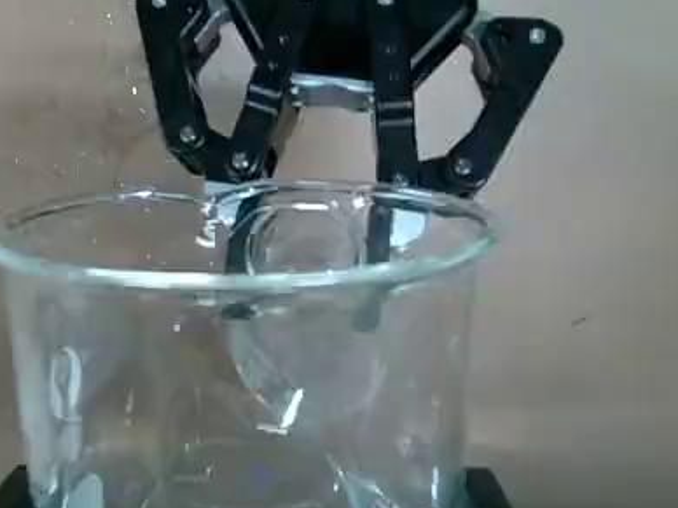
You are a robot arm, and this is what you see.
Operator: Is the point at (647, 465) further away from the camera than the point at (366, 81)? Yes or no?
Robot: Yes
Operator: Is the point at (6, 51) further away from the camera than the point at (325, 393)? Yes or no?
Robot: Yes
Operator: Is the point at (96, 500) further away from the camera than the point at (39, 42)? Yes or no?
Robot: No
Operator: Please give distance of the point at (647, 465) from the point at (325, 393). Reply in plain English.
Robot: About 26.5 cm apart.
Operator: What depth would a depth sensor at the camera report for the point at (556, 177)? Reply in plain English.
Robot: That's 43.4 cm.
